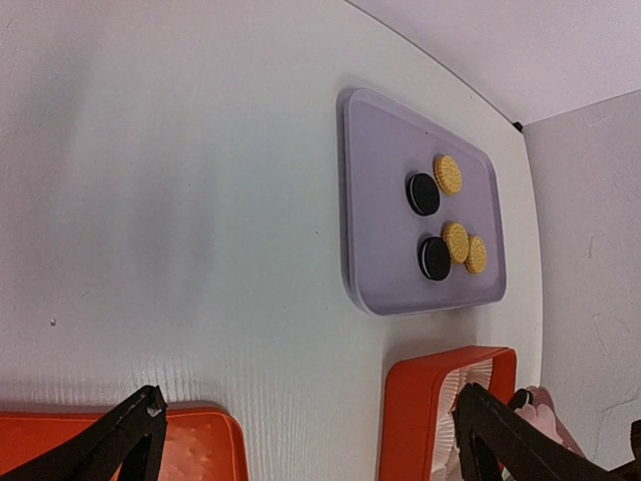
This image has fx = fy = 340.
The camera sees the spot at <462, 149> at a depth of 43.4 cm.
From the lens, the spot at <294, 443> is about 23.1 cm away.
The spot at <536, 289> and the spot at <332, 89> are 54.6 cm apart.
